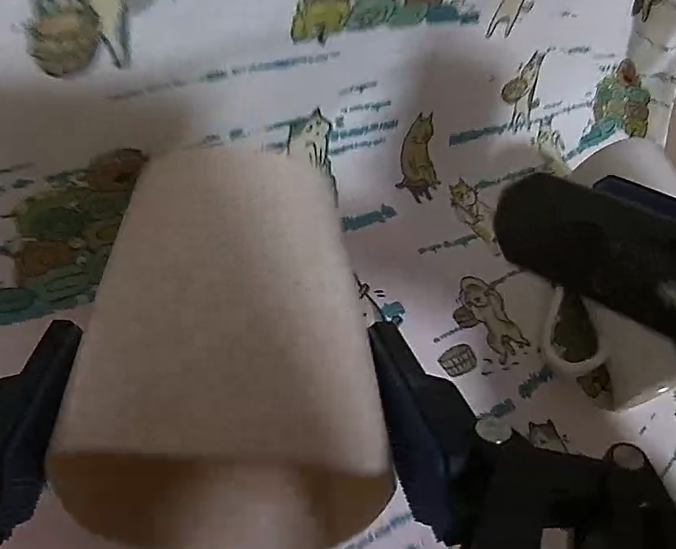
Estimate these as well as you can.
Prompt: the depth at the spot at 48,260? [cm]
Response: The spot at 48,260 sits 17cm from the camera.

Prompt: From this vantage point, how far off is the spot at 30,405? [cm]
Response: Measured from the camera, the spot at 30,405 is 8cm away.

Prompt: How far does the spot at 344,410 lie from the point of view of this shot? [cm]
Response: The depth of the spot at 344,410 is 9cm.

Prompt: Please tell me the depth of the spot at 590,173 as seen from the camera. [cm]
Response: Seen from the camera, the spot at 590,173 lies at a depth of 22cm.

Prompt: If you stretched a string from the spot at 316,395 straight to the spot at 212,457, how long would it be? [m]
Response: The segment joining the spot at 316,395 and the spot at 212,457 has a length of 0.02m.

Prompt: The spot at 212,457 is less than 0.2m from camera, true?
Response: Yes.

